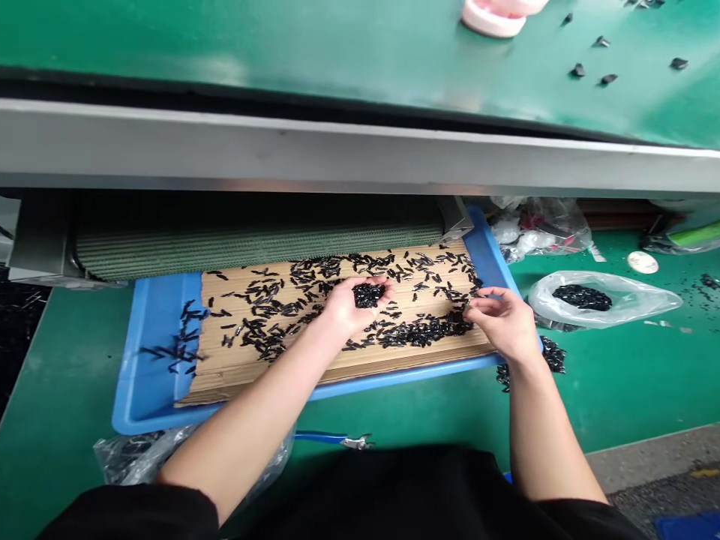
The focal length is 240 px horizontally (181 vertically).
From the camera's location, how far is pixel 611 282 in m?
0.39

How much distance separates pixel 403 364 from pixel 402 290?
0.16 m

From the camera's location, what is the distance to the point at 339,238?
1.038ft

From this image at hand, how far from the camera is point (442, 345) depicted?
393 millimetres

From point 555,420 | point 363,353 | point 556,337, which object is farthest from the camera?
point 556,337

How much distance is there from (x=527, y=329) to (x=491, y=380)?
177mm

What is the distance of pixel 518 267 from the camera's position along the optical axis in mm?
523

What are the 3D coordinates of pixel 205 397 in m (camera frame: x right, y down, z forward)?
(-0.195, 0.216, 0.325)

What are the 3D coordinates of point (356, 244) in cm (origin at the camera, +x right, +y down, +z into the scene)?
(-0.4, -4.5, 32.8)

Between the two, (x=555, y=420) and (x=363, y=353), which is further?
(x=363, y=353)

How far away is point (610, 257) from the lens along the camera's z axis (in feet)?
1.78

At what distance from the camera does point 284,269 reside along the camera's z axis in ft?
1.42

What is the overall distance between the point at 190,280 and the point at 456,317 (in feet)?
1.51

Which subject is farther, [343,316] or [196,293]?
[196,293]

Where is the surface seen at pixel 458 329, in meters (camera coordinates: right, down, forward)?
(0.176, 0.141, 0.415)

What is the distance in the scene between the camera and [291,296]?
418 millimetres

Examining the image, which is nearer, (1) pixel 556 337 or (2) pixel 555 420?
(2) pixel 555 420

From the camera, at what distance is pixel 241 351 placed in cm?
38.1

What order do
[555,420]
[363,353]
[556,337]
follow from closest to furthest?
1. [555,420]
2. [363,353]
3. [556,337]

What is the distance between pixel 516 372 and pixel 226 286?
45.8 cm

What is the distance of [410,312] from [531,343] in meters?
0.18

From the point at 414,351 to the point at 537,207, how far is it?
0.47 m

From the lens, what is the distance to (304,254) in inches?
12.87
